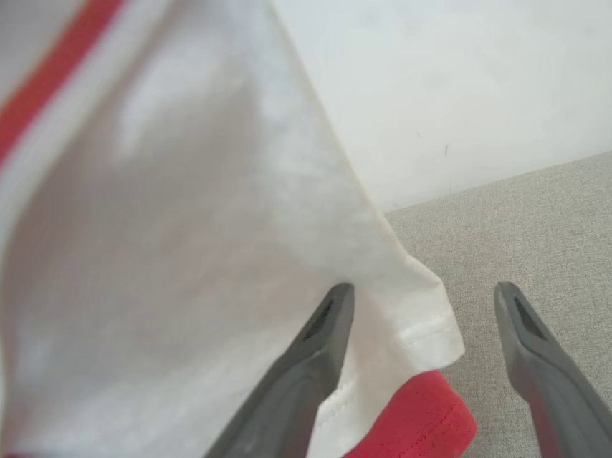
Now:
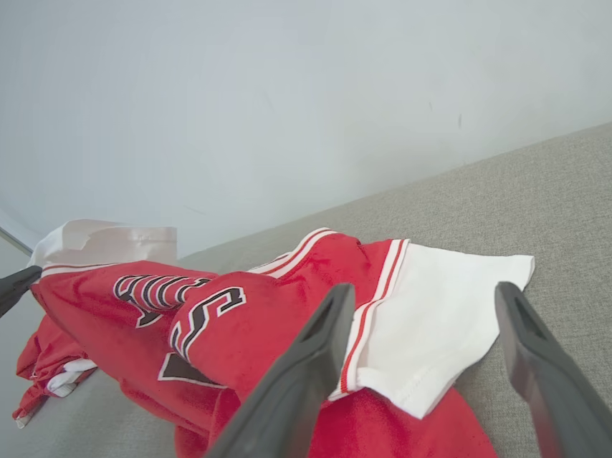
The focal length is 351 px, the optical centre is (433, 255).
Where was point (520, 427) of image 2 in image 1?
[492, 446]
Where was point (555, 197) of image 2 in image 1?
[530, 229]
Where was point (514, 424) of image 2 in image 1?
[487, 442]
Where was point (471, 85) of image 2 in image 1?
[457, 119]
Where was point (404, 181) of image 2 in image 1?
[392, 205]
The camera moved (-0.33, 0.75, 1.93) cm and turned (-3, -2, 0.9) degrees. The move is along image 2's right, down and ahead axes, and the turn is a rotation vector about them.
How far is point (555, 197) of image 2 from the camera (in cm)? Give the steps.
Same point in image 1: (530, 229)
Lens distortion: small
Without the rotation = (530, 229) rotated by (3, 2, -0.9) degrees = (543, 208)
Shift in x = 543 − 555 = -12 px
Pixels from centre = 543 − 433 = 110 px
Depth = (focal length × move right − pixels from centre × move ahead) ÷ shift = (351 × (-0.33) − 110 × 1.93) ÷ (-12) = (-115.83 − 212.3) ÷ (-12) = -328.13 ÷ (-12) = 27.3 cm
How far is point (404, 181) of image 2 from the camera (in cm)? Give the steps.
Same point in image 1: (392, 205)
Lens distortion: small
Without the rotation = (392, 205) rotated by (3, 2, -0.9) degrees = (403, 187)
Shift in y = 187 − 181 = 6 px, too small to triangulate
Estimated depth ≈ 58.5 cm
